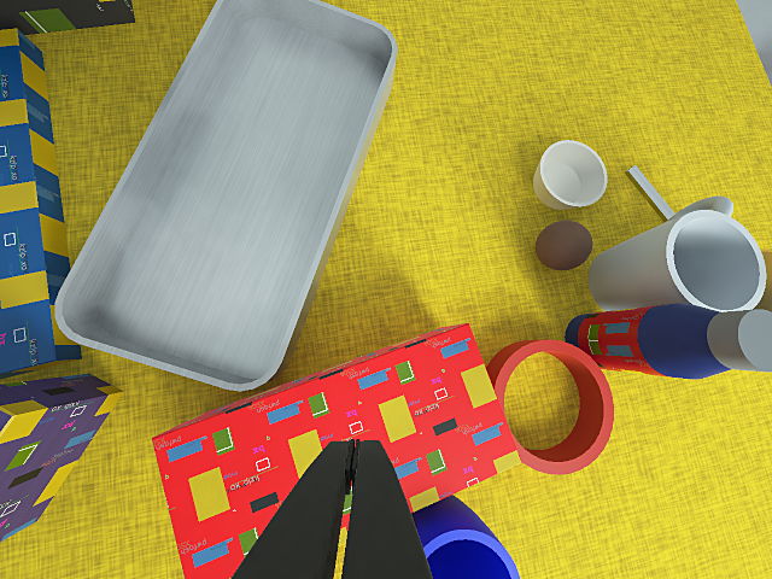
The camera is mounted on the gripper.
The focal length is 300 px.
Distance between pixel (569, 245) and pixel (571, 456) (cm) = 15.2
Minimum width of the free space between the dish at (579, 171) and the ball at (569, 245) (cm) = 1.5
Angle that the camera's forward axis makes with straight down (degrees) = 11
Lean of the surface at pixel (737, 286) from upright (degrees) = 2
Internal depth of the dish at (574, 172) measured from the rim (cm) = 1.9
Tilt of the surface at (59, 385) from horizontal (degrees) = 90
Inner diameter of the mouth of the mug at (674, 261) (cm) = 6.2
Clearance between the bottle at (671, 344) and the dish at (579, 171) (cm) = 8.7
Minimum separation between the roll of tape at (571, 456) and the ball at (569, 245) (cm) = 5.7
